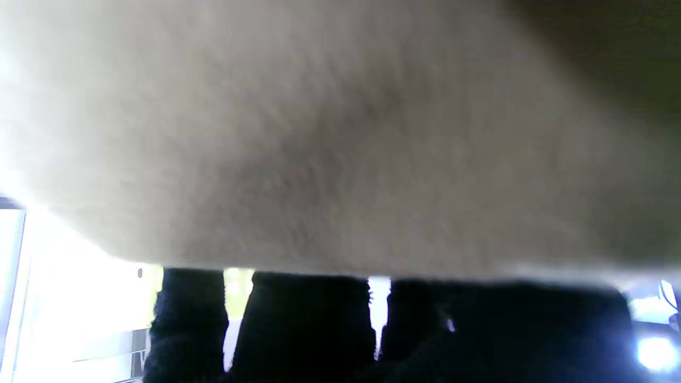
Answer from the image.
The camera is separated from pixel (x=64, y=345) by 0.371m.
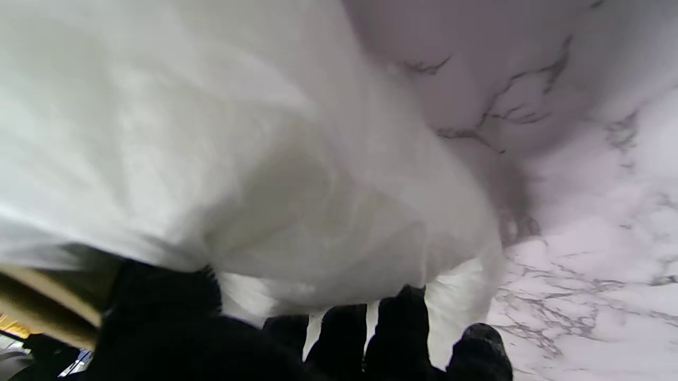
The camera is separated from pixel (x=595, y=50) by 0.096m.
